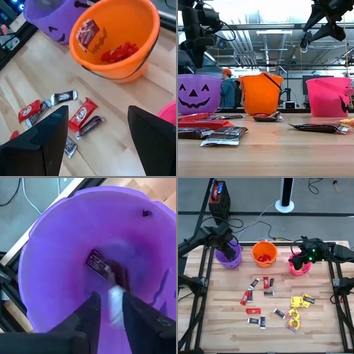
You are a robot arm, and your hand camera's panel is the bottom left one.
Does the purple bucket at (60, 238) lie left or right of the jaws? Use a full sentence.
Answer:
With the gripper as reference, the purple bucket at (60, 238) sits to the left.
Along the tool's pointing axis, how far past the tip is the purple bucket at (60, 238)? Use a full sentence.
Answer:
Moving straight along its axis, the tool tip reaches the level of the purple bucket at (60, 238) after 10.1 cm.
